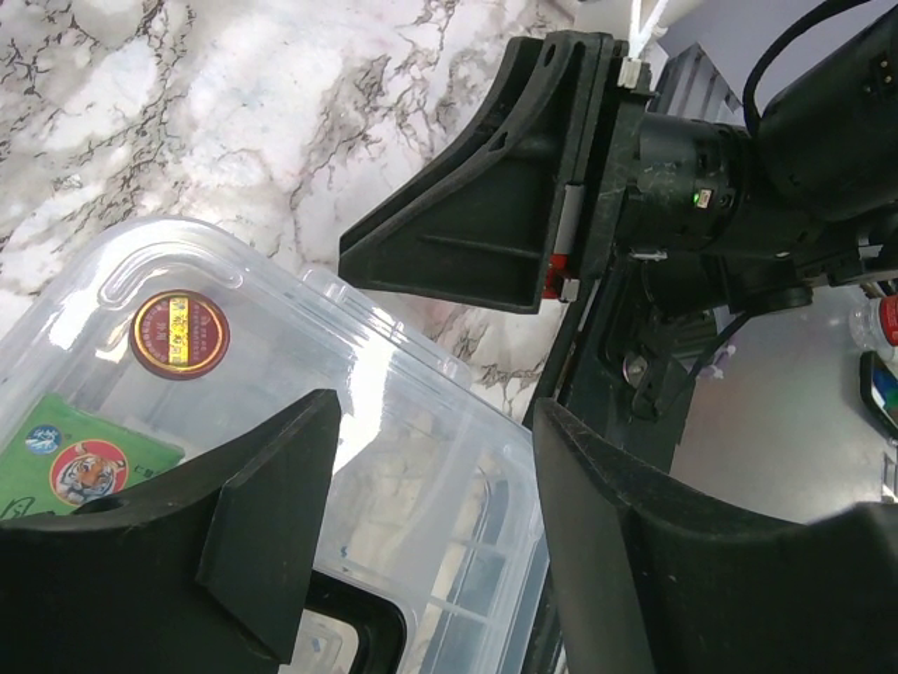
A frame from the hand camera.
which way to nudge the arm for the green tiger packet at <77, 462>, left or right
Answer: left
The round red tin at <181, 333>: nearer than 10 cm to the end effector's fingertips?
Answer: yes
